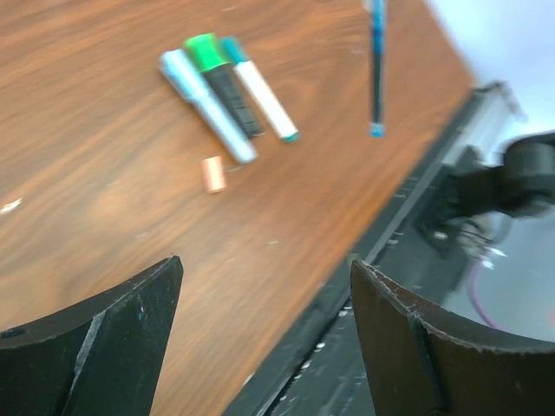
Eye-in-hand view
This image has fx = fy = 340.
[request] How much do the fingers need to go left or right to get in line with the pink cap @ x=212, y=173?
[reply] 0.054 metres left
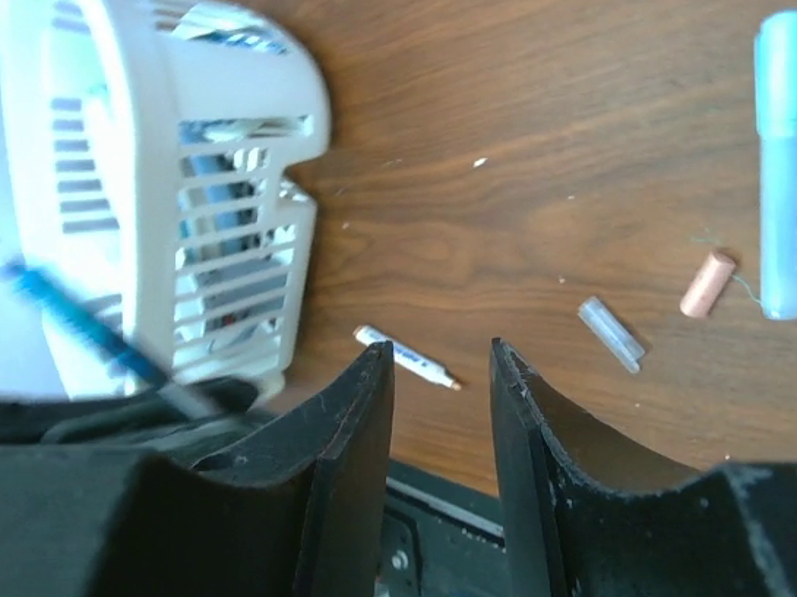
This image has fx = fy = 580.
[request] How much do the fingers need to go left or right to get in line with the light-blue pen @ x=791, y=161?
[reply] 0.135 metres right
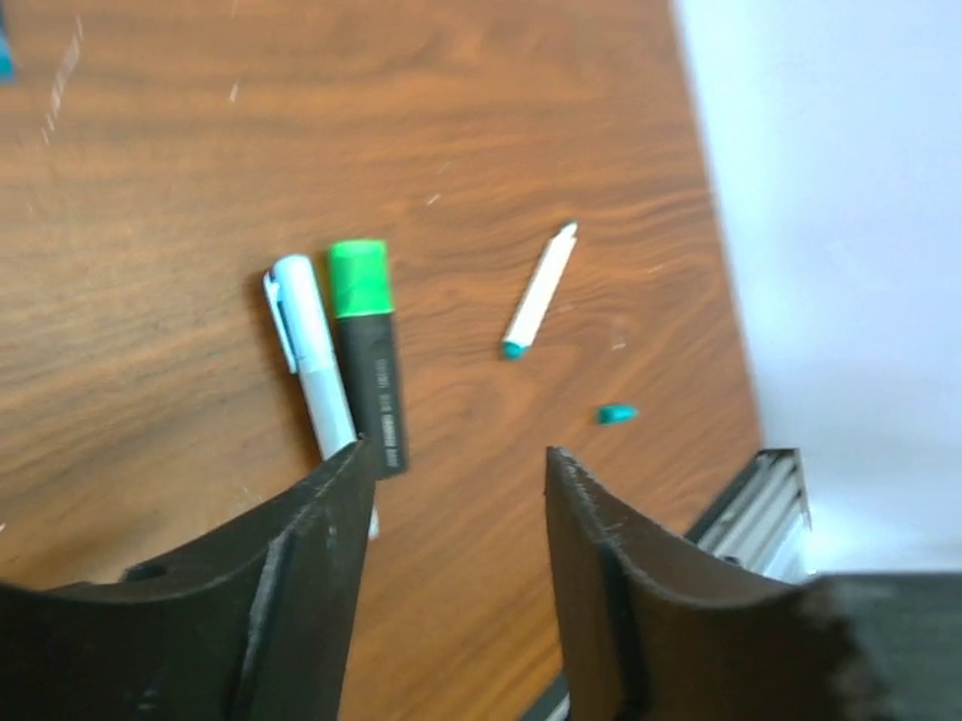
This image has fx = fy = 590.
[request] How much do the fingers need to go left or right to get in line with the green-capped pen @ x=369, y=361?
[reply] 0.044 metres left
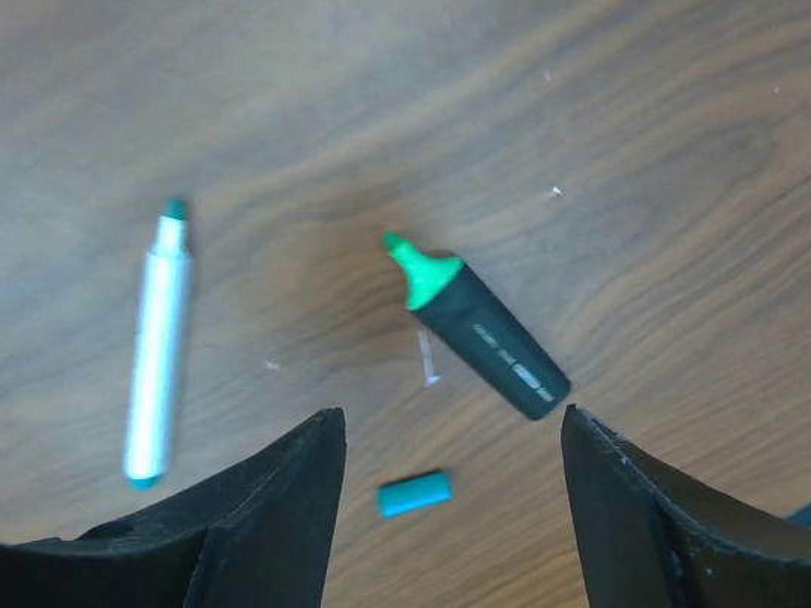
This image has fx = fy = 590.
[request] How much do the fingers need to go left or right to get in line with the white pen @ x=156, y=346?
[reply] 0.107 metres left
